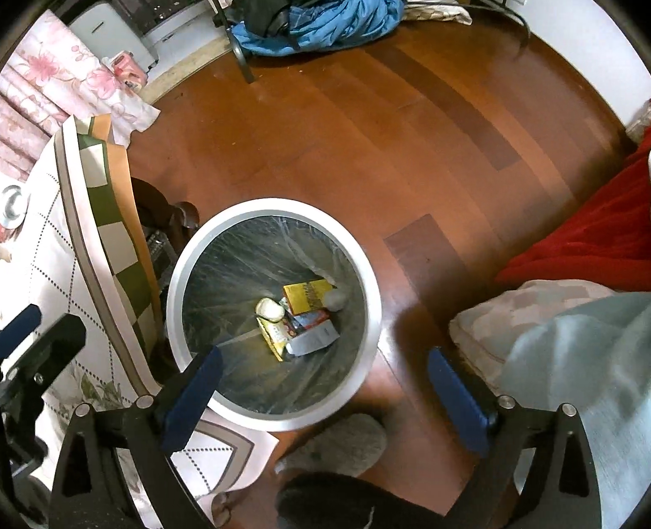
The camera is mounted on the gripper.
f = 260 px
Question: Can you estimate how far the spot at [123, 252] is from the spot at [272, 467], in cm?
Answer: About 53.5 cm

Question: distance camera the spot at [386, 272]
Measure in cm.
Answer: About 49.3 cm

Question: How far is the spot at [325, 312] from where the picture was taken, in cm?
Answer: About 45.3 cm

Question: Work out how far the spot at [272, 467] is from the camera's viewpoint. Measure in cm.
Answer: About 43.8 cm

